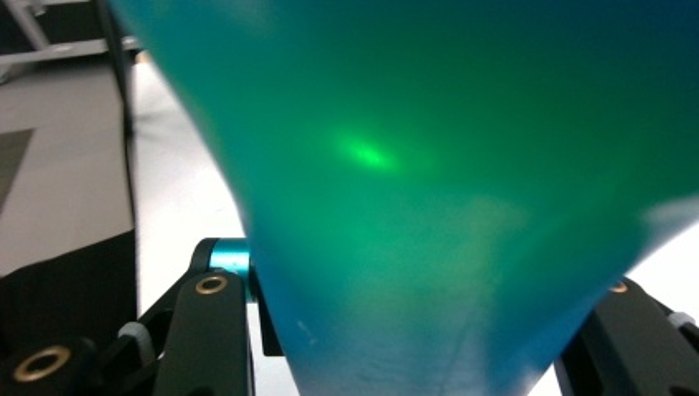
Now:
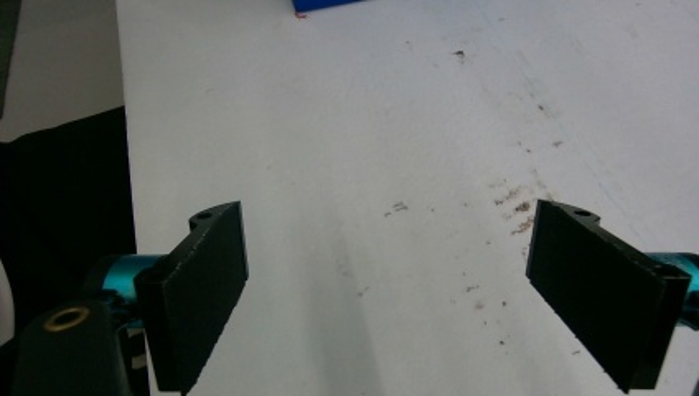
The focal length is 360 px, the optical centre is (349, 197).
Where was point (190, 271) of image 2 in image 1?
on the gripper
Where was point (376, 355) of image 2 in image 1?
out of view
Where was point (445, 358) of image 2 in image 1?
out of view
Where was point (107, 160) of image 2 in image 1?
[106, 287]
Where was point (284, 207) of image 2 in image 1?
hidden
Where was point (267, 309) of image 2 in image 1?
out of view
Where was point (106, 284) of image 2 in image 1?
on the gripper
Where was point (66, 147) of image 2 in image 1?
[64, 276]
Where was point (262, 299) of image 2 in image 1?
out of view
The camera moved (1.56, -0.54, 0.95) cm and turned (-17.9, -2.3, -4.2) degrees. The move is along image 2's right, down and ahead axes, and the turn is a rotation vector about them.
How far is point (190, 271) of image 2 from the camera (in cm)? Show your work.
In image 1: it moves with the camera, so can't triangulate
Depth ≈ 7.3 cm
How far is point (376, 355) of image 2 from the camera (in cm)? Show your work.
In image 1: out of view, so can't triangulate
Depth ≈ 19.4 cm
